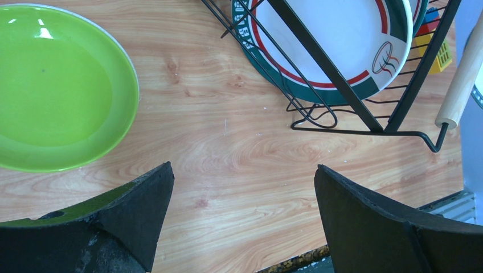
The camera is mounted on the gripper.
The approach depth from the fingertips to the lime-green plate at [57, 85] is about 11.0 cm.
With the gripper as reference, the lime-green plate at [57, 85] sits to the left.
